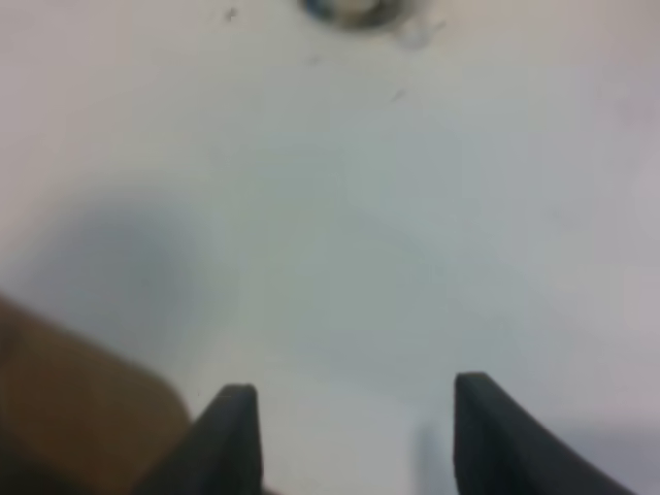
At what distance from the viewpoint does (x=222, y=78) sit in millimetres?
461

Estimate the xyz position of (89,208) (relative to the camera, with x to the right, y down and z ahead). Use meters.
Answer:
(-0.157, -0.026, 0.410)

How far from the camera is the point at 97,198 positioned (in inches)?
16.27

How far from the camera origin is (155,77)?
45.9cm

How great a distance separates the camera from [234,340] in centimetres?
37.6

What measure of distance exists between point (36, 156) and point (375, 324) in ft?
0.833

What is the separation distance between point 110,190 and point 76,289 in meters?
0.071

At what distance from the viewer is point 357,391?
0.368 metres

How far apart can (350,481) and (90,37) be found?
1.197ft

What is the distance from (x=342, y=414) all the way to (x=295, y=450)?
33 millimetres

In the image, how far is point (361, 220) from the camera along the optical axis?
41.3 cm

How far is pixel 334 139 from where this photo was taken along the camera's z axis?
1.440 feet

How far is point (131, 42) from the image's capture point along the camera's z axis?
1.552 feet

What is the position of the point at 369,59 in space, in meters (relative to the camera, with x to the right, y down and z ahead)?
(0.028, -0.141, 0.470)

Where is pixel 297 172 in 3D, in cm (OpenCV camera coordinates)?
(-2.4, -5.2, 42.7)

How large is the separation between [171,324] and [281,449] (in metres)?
0.098

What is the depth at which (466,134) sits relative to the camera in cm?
44.5

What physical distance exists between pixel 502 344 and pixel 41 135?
33.5 centimetres
